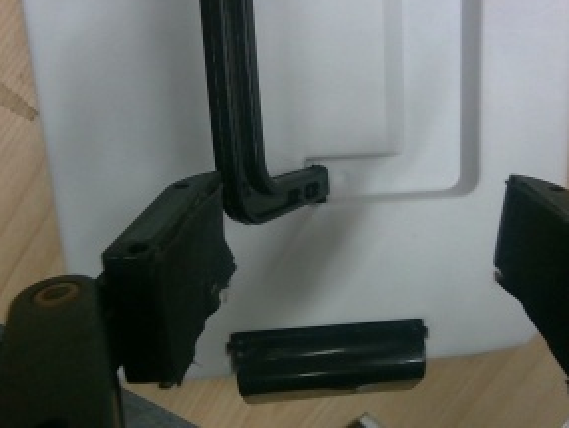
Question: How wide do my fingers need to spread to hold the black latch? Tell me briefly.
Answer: Roughly 0.024 metres.

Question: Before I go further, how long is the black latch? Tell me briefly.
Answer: around 0.068 metres

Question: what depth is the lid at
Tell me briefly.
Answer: Maybe 0.143 metres.

